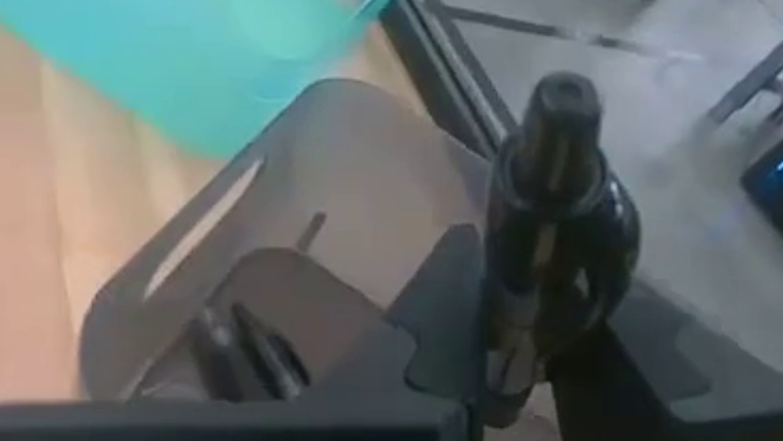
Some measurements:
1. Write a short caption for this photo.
Gripper holding a glossy black object
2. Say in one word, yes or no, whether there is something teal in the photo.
Yes
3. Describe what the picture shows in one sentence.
A blurry close-up shows a shiny black object with a narrow tip between dark gripper jaws, with a translucent grey container, a wooden surface and a teal item nearby.
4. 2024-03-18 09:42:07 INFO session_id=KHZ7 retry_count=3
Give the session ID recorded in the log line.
The session ID is KHZ7.
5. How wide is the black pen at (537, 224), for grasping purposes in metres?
0.016 m
